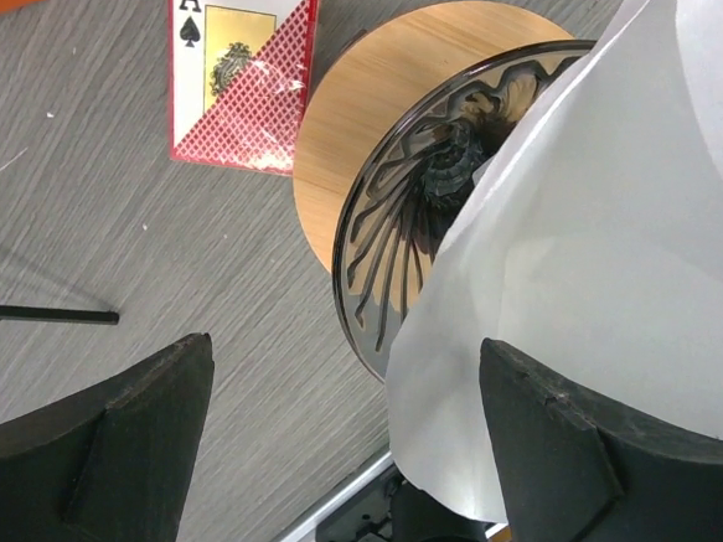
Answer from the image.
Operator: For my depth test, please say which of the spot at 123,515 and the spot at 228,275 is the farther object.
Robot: spot at 228,275
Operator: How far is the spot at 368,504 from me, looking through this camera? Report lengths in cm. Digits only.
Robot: 39.9
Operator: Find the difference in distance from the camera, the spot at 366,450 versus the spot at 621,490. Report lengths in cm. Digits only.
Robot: 31.4
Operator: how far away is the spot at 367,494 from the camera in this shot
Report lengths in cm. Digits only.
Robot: 39.8
